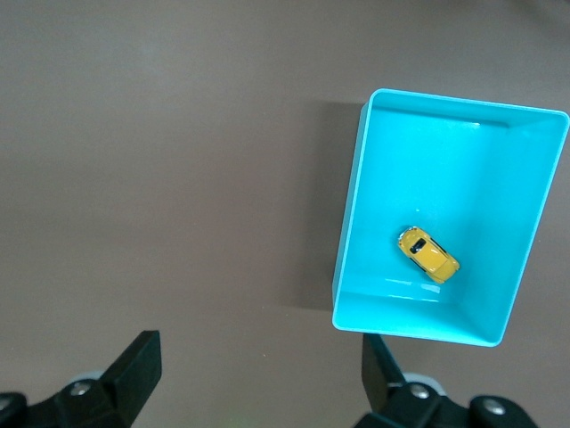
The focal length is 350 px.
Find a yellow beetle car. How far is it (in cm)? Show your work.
Pixel: (419, 245)
Opposite edges: (403, 232), (451, 276)
Apparent size = sqrt((451 - 403)^2 + (276 - 232)^2) = 65 px
Actual size ≈ 10.0 cm
Distance = focal length * actual size / apparent size = 350 * 10.0 / 65 = 53.8 cm
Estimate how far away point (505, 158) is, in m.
0.508
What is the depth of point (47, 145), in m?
0.529
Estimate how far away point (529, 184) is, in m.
0.456
